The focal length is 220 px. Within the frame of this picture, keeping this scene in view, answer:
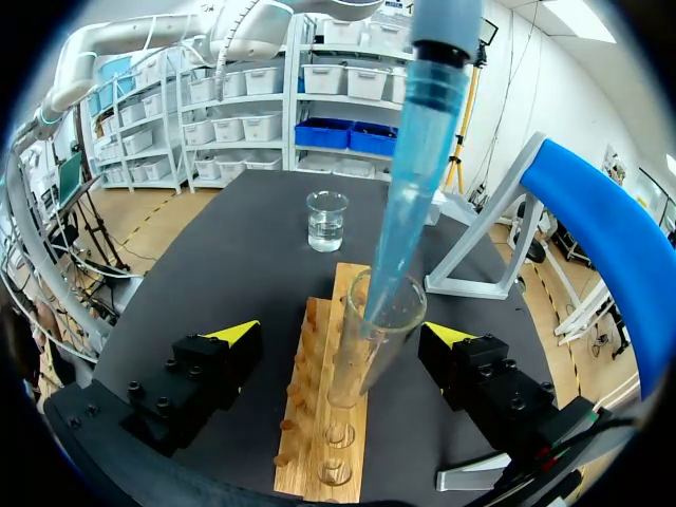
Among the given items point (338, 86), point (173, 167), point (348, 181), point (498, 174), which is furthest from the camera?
point (498, 174)

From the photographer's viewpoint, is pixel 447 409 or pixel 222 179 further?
pixel 222 179

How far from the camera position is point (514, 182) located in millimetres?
191

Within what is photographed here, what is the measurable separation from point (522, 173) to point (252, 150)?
2.305 meters

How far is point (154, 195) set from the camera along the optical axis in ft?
6.397

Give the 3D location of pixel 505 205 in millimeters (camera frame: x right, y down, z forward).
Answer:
(196, -49, 214)

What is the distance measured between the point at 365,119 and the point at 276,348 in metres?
2.189

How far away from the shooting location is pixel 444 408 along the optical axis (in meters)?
0.185

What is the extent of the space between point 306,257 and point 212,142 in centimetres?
203.1

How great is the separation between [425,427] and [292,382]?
15.3 cm

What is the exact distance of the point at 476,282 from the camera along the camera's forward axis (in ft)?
1.058

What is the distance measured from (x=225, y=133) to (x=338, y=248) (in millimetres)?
1899

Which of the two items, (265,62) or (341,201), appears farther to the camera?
(265,62)

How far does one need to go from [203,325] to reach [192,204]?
2124mm

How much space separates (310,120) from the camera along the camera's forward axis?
5.996 ft

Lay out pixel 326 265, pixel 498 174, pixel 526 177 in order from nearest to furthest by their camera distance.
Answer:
pixel 526 177, pixel 326 265, pixel 498 174

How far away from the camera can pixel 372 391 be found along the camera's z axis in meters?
0.205

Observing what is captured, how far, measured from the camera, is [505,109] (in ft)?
5.023

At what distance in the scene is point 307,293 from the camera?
0.305 metres

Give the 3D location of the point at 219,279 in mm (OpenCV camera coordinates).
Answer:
(-190, 51, 303)

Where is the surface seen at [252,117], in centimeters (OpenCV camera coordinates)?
(-73.0, -104.9, 149.4)

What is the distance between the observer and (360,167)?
6.347 ft

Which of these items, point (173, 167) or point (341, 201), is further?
point (173, 167)
